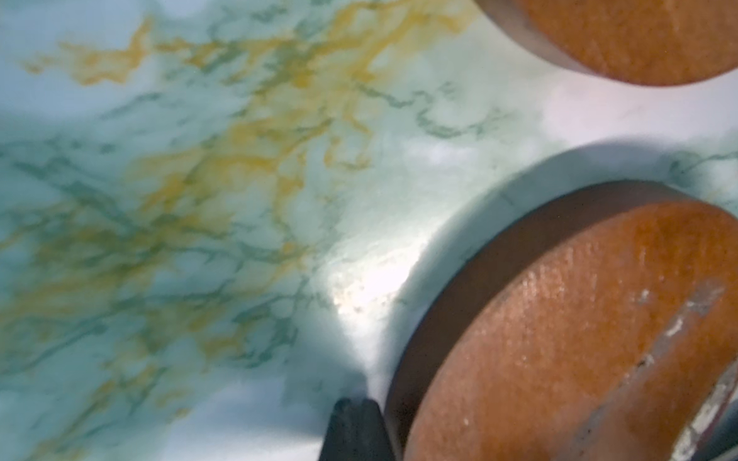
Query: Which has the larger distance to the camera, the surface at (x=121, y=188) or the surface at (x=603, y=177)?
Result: surface at (x=603, y=177)
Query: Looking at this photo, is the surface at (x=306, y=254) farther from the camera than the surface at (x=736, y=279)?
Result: No.
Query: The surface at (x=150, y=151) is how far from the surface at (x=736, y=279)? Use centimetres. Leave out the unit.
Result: 13.5
